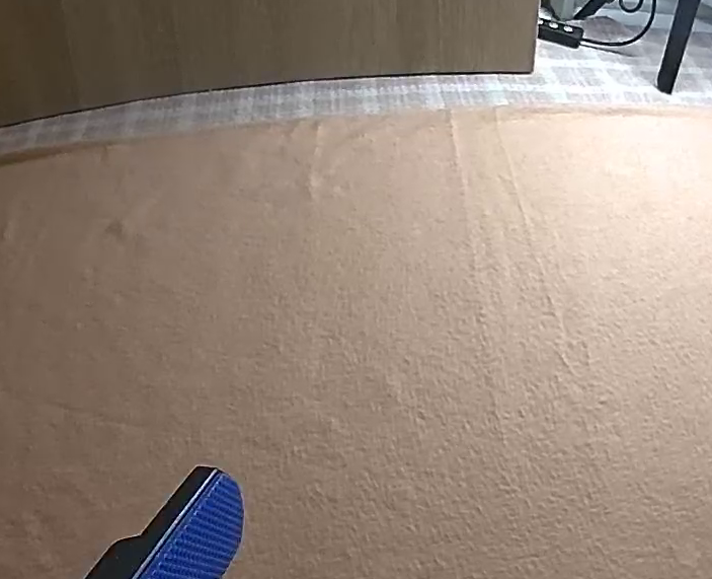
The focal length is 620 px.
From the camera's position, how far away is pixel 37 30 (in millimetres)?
442

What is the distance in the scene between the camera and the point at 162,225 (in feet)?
1.27

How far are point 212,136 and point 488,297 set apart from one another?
239mm

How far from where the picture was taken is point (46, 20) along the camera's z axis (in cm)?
43.6

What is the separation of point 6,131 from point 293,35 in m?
0.27

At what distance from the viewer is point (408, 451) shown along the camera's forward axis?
28.2 centimetres

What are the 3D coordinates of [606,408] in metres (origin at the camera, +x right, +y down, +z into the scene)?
(0.121, 0.059, 0.285)

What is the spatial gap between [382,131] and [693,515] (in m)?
0.32

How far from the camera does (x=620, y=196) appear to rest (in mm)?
376

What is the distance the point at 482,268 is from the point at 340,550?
0.568 feet

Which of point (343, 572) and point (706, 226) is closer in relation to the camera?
point (343, 572)

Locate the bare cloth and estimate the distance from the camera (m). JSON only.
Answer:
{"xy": [388, 311], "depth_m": 0.333}

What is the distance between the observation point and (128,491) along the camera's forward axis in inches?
11.02

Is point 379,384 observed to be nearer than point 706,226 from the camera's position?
Yes

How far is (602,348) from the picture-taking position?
12.06 inches

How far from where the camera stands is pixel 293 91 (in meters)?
0.48

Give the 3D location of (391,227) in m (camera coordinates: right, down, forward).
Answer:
(0.021, -0.037, 0.371)

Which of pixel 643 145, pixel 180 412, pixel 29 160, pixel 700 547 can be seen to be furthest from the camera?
pixel 29 160
